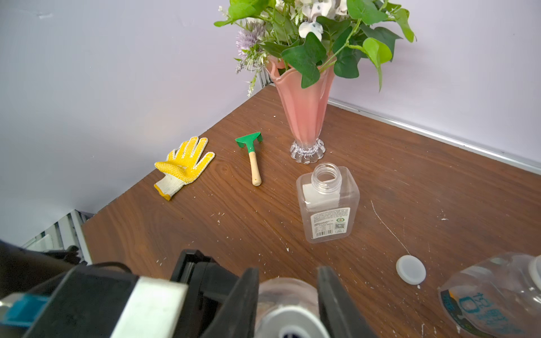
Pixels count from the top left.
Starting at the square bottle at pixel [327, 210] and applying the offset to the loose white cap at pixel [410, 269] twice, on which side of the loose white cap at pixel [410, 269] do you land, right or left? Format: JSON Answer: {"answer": "right"}
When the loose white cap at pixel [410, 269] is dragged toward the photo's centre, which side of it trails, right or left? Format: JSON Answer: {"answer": "right"}
